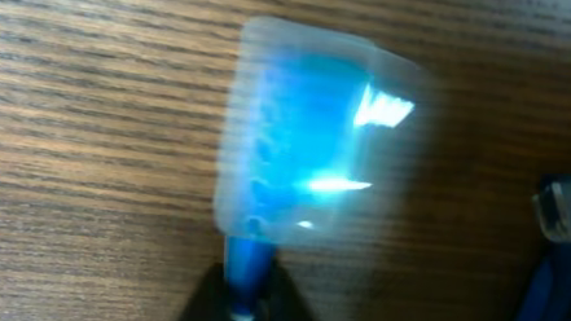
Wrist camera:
### Depth estimate for the spot at (275, 243), please. A rough figure will do.
Roughly 0.09 m

### Range to the spot at (43, 80)? A rough figure will do.
Roughly 0.07 m

### Is the spot at (183, 227) in front of the spot at (47, 31), as seen from the camera? Return a boolean.
False

### Where along the depth axis is the spot at (304, 95), counting from the camera? A rough figure will do.
Roughly 0.08 m

### depth of the spot at (380, 104)
A rough figure will do.
Roughly 0.08 m

